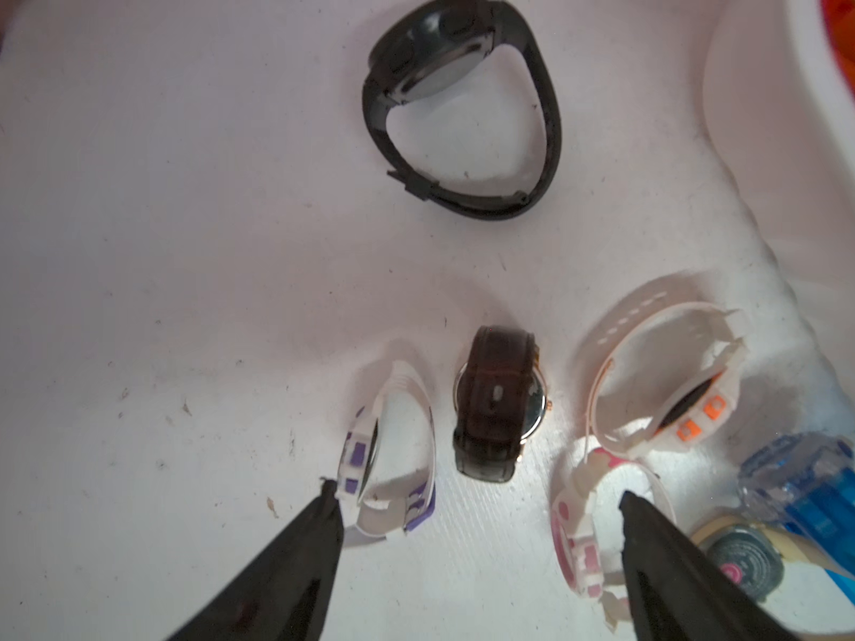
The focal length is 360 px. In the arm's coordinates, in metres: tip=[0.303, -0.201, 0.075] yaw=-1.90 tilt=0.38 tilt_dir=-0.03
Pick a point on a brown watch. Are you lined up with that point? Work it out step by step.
Brown watch: at (494, 403)
Spot straight below the gripper: (493, 419)
Error right in the image ≈ 0.004 m
Error up in the image ≈ 0.028 m
Image right, in the arm's axes = (cos(yaw), sin(yaw)) = (cos(-1.90), sin(-1.90)) = (-0.323, -0.946)
Image up, in the arm's axes = (-sin(yaw), cos(yaw)) = (0.946, -0.323)
Move = error right * image right + error up * image up = 0.004 * (-0.323, -0.946) + 0.028 * (0.946, -0.323) = (0.025, -0.013) m
Goal = tip + move = (0.303, -0.201) + (0.025, -0.013) = (0.328, -0.214) m
Length of the move = sqrt(0.025^2 + (-0.013)^2) = 0.028 m
Lined up (within 0.02 m)? 0.028 >= 0.02, so no
